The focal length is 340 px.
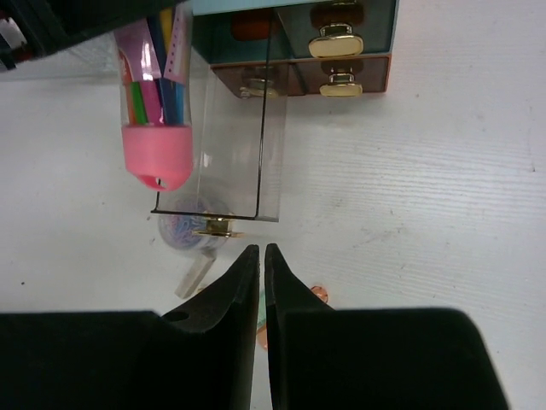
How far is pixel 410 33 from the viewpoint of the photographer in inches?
13.49

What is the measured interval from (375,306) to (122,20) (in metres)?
0.300

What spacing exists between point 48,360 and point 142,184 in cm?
40.6

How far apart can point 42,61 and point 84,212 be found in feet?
0.778

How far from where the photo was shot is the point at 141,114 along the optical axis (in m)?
0.193

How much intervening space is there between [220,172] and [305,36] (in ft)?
0.586

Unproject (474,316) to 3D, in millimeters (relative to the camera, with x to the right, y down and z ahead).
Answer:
(180, 98, 300)

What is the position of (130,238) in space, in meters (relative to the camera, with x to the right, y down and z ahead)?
(-0.175, 0.038, 0.406)

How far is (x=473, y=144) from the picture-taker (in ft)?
1.037

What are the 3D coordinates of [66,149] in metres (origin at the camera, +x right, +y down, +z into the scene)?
(-0.279, -0.077, 0.448)

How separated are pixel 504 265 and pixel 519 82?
0.559 feet

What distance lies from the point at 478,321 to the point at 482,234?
7.8 centimetres

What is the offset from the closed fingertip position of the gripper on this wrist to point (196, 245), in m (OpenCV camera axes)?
(-0.078, 0.022, 0.212)

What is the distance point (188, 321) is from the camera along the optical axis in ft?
0.229

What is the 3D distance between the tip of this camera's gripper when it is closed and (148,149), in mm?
98

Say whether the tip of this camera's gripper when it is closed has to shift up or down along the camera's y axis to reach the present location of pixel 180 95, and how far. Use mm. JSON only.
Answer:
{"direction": "up", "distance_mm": 86}

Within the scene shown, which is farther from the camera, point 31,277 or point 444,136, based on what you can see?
point 31,277

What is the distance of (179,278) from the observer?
1.257 ft

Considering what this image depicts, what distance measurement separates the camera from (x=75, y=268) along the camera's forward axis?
423 millimetres

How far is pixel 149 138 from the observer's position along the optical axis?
194 millimetres

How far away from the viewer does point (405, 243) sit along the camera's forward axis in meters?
0.323

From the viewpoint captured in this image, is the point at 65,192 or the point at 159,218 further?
the point at 65,192

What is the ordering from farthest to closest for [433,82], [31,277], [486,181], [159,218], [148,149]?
1. [31,277]
2. [159,218]
3. [433,82]
4. [486,181]
5. [148,149]

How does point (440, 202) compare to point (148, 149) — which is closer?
point (148, 149)

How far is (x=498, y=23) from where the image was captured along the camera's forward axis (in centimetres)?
32.2

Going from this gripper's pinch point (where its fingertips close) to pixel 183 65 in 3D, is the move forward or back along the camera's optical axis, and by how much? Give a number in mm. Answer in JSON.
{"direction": "forward", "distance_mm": 49}

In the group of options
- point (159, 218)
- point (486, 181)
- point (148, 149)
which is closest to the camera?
point (148, 149)
